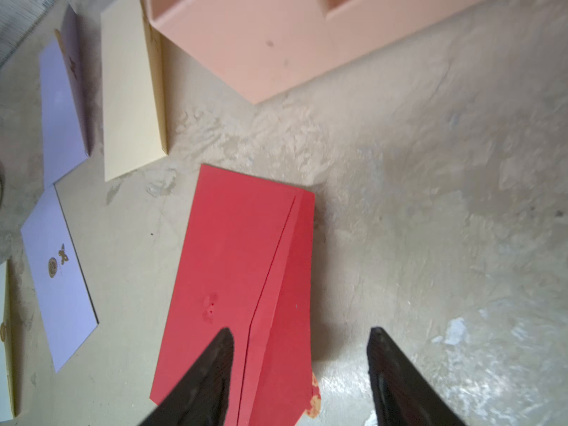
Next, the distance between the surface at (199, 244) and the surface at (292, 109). 14.0 centimeters
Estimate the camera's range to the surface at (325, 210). 17.5 centimeters
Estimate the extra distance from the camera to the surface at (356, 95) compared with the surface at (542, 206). 5.2 centimeters
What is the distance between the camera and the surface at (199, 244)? 22.9 centimeters
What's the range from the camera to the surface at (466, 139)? 13.6 centimeters
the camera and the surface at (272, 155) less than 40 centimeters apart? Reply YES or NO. YES
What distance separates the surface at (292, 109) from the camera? 19.4 centimeters
